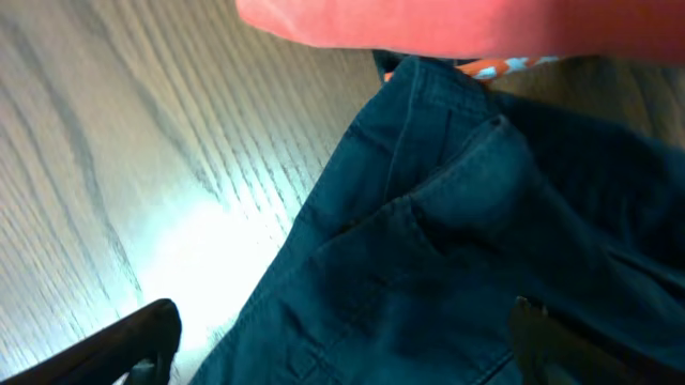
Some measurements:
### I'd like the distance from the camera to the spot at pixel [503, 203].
That's 0.153 m.

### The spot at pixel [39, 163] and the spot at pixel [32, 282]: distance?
About 0.068 m.

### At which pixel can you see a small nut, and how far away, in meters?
There isn't a small nut in this view.

